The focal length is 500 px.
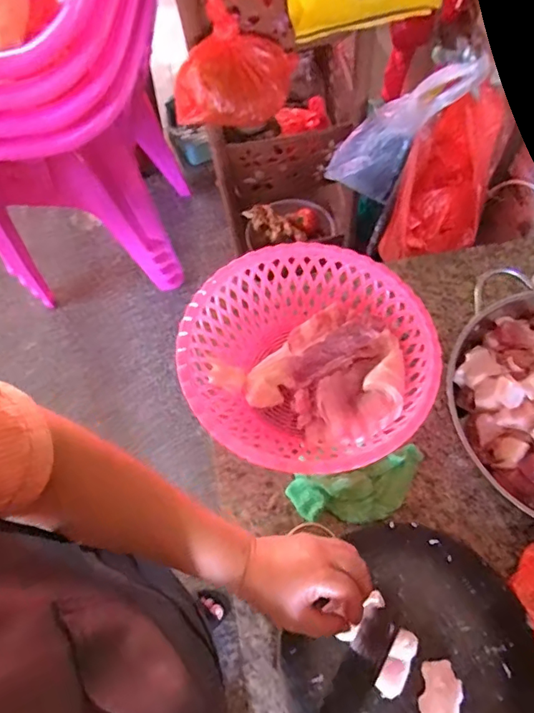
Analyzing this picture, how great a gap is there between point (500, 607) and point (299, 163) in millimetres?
814

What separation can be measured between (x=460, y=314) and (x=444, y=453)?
0.21 meters

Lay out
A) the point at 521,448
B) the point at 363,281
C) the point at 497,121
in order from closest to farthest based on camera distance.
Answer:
1. the point at 521,448
2. the point at 363,281
3. the point at 497,121

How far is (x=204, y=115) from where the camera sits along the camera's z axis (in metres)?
0.72

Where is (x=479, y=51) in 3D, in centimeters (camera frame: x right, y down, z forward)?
(29.6, -42.4, 69.6)

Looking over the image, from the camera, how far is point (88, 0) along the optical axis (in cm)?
81.3

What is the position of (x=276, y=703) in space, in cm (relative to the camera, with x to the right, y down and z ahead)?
(0.9, 36.3, 52.4)

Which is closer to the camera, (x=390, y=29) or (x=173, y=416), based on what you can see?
(x=390, y=29)

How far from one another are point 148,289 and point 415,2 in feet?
3.78

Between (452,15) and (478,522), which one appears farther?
(452,15)

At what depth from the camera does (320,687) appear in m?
0.49

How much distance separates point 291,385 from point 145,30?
0.76m

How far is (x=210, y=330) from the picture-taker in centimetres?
65.8

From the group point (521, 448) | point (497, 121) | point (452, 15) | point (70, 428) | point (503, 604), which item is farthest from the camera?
point (452, 15)

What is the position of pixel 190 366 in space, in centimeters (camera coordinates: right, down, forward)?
(-9.2, 1.2, 60.3)

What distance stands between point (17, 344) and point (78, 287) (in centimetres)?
26.1

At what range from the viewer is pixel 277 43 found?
739mm

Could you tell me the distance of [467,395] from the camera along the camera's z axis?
63.0 centimetres

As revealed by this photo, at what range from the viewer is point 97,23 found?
84.4 cm

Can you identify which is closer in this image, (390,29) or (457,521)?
(457,521)

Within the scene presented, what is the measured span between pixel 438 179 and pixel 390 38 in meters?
0.59

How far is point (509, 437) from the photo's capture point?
59.2 cm

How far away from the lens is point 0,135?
100.7cm
